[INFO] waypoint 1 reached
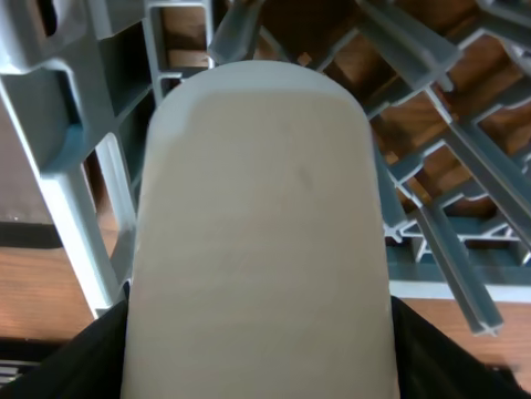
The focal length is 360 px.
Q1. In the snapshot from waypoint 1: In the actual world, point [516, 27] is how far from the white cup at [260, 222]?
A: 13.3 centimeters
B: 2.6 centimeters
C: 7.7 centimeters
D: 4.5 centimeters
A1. A: 13.3 centimeters

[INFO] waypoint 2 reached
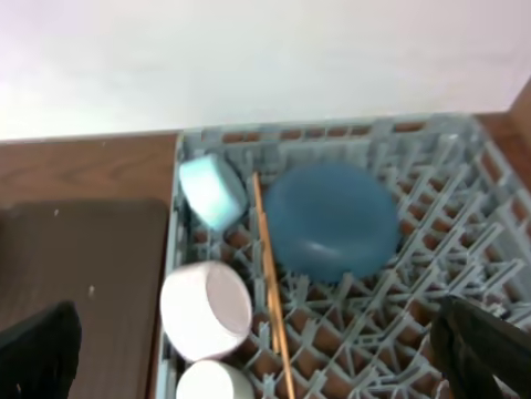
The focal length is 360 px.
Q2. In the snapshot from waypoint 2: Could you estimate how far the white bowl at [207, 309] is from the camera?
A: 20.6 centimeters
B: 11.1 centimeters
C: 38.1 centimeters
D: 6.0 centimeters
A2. C: 38.1 centimeters

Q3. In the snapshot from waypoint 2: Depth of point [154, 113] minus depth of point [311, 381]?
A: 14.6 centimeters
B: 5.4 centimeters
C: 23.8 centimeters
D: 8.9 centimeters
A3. C: 23.8 centimeters

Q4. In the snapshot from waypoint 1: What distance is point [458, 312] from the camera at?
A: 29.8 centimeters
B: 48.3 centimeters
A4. A: 29.8 centimeters

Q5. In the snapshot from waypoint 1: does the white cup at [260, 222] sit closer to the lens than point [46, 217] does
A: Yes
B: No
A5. A: Yes

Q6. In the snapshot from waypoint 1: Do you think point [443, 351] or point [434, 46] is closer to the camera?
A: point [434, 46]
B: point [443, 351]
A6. B: point [443, 351]

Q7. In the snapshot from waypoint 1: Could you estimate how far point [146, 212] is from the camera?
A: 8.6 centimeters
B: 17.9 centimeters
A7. A: 8.6 centimeters

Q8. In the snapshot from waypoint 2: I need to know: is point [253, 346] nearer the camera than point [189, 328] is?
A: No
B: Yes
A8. A: No

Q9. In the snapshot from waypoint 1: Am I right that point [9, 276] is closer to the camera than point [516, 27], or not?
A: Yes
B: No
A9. B: No

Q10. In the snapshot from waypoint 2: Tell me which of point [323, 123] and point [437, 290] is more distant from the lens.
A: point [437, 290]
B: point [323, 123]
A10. B: point [323, 123]

